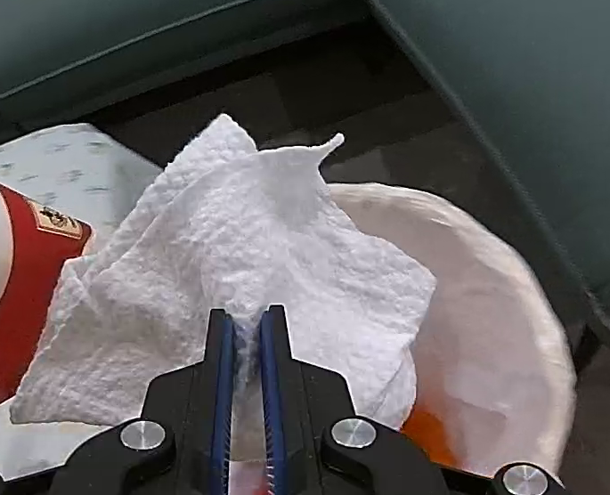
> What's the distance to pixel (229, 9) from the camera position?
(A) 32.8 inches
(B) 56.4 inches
A
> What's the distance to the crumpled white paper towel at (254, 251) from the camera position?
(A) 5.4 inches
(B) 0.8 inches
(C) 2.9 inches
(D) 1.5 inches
A
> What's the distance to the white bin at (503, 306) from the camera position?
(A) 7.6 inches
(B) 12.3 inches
B
